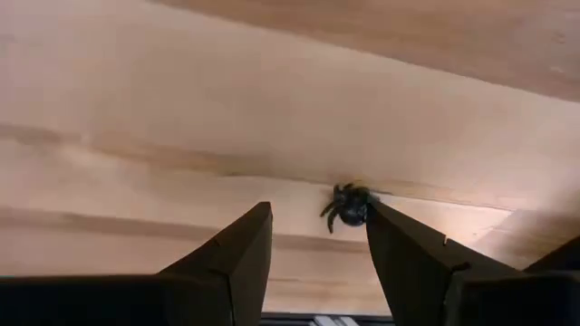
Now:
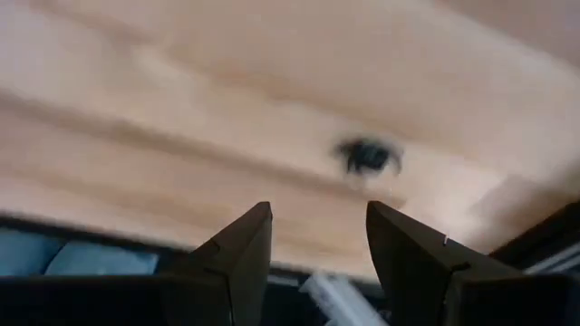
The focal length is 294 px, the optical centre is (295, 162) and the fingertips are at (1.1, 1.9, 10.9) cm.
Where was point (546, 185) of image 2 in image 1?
[548, 211]
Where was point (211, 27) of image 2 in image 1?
[132, 116]
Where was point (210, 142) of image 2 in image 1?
[161, 219]
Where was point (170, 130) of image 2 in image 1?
[112, 215]
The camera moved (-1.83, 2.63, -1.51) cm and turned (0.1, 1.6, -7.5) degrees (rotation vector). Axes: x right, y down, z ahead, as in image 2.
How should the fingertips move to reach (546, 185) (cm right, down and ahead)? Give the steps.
Match in image 1: (548, 211)
Lens distortion: small
Corrected for the turn = (548, 211) rotated by (-0.1, -1.6, 7.5) degrees = (526, 242)
Shift in y = 242 - 185 = 57 px
Pixels from centre = 242 - 162 = 80 px
Depth = (focal length × move down - pixels from centre × move ahead) / shift = (294 × 2.63 - 80 × (-1.51)) / 57 = (773.22 - (-120.8)) / 57 = 894.02 / 57 = 15.7 cm
Right of the camera ≈ 13.6 cm
Down from the camera ≈ 1.2 cm
Offset = (right, down, depth) - fingertips = (13.6, 1.2, 15.7) - (1.1, 1.9, 10.9) = (12.5, -0.7, 4.8) cm
Would closing now pinch that exact spot? no
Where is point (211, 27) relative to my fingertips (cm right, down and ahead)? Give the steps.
Match in image 1: (132, 116)
Lens distortion: small
Corrected for the turn = (132, 116) rotated by (-0.1, -1.6, 7.5) degrees = (129, 94)
Shift in x = 129 - 211 = -82 px
Pixels from centre = 129 - 295 = -166 px
Depth = (focal length × move right - pixels from centre × move ahead) / shift = (294 × (-1.83) - (-166) × (-1.51)) / (-82) = (-538.02 - 250.66) / (-82) = -788.68 / (-82) = 9.6 cm
Right of the camera = (x - centre x) × depth / focal length = (211 - 295) × 9.6 / 294 = -2.7 cm
Down from the camera = (y - centre y) × depth / focal length = (27 - 162) × 9.6 / 294 = -4.4 cm
Offset = (right, down, depth) - fingertips = (-2.7, -4.4, 9.6) - (1.1, 1.9, 10.9) = (-3.8, -6.3, -1.3) cm
Would closing now pinch that exact spot? no
